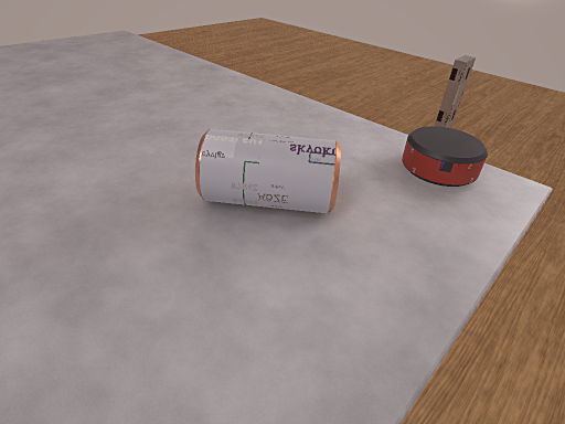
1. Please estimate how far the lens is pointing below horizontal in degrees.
37
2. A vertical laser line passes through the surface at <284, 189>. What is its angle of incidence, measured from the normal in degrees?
85
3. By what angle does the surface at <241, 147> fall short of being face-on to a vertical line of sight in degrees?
26
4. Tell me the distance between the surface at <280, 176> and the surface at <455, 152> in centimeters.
20.1
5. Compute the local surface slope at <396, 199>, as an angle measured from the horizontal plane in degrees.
0
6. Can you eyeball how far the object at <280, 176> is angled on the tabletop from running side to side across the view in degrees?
6
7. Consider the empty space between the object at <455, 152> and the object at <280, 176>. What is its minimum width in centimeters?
10.0
